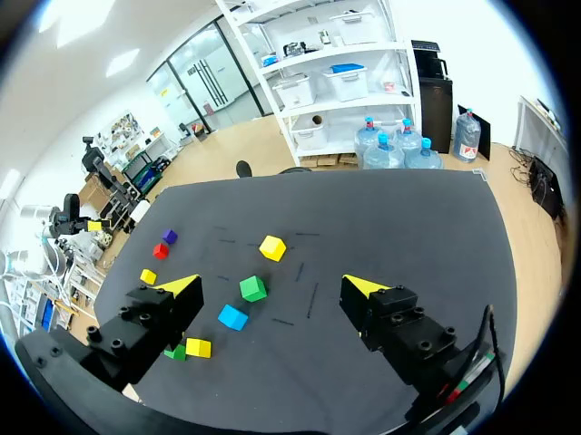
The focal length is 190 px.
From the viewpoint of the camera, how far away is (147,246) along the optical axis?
1.763 feet

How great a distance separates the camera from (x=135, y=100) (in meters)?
3.141

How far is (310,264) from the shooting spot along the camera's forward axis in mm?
301

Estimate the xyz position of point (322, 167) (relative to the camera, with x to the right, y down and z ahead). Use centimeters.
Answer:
(39.6, -37.7, 161.3)

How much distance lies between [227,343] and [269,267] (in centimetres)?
15.5

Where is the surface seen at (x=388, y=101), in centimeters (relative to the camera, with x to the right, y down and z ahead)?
(76.6, -75.8, 100.4)

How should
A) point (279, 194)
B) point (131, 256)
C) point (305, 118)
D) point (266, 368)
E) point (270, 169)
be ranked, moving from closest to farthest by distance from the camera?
point (266, 368) < point (279, 194) < point (131, 256) < point (305, 118) < point (270, 169)

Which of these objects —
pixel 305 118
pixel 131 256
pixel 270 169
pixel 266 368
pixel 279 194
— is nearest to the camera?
pixel 266 368

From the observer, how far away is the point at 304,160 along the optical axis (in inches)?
67.99

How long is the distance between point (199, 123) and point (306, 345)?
467.5 cm

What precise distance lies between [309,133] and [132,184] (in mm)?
3739

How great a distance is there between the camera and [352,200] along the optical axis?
0.354 meters

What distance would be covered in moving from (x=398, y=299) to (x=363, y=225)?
26.5 centimetres

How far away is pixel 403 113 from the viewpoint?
1154 millimetres

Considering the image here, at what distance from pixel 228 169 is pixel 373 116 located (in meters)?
1.858

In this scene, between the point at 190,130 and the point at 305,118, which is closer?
the point at 305,118

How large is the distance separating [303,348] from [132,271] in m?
0.579

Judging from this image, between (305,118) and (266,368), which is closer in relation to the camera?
(266,368)

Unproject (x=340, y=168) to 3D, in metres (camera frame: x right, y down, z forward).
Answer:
(0.531, -0.354, 1.517)

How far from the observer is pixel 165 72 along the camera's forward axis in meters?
2.872

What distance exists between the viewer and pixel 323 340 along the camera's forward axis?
0.689ft

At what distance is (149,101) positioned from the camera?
3.425 m

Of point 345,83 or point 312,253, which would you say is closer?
point 312,253
